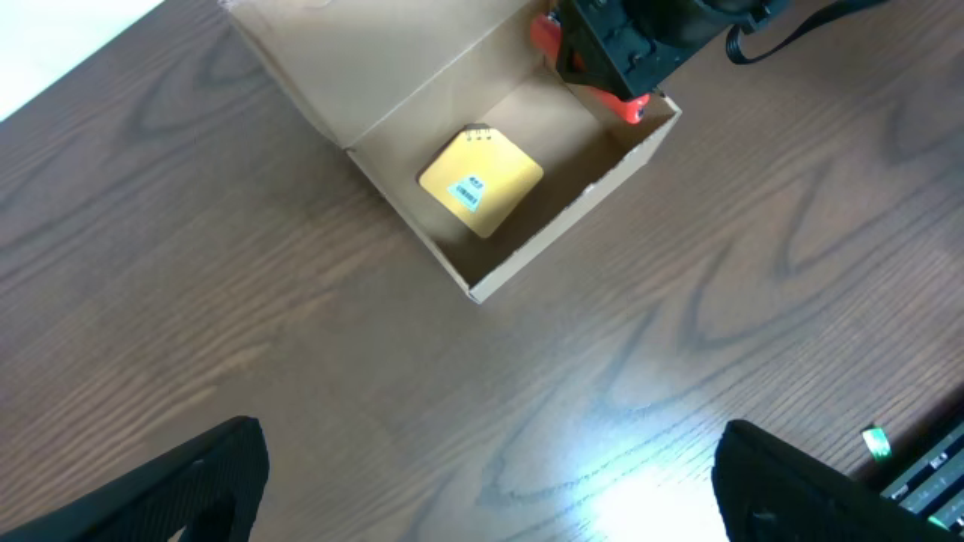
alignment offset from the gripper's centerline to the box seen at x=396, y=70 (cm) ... left by 6, up by 5
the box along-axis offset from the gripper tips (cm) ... 31
